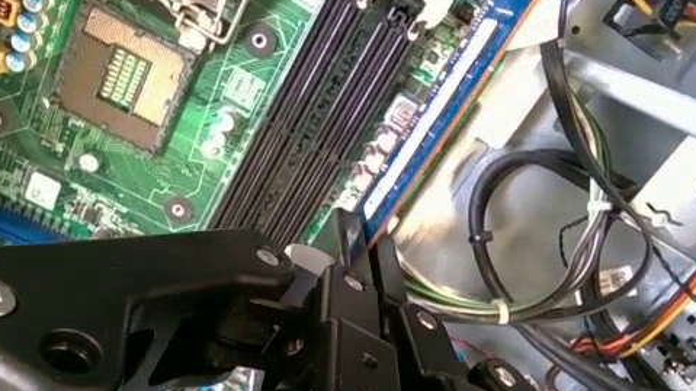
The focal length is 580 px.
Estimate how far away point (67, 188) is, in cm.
23.1
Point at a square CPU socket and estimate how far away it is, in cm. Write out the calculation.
Position in the image: (122, 79)
Edges: (69, 51), (176, 105)
Size in the image = √((176 - 69)² + (105 - 51)²) = 120 px
True size ≈ 4.1 cm
Distance from the camera = focal length × true size / size in the image = 580 × 4.1 / 120 = 19.8 cm
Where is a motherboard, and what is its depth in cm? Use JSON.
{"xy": [93, 79], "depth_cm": 20.9}
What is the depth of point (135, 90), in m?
0.212
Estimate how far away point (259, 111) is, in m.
0.218
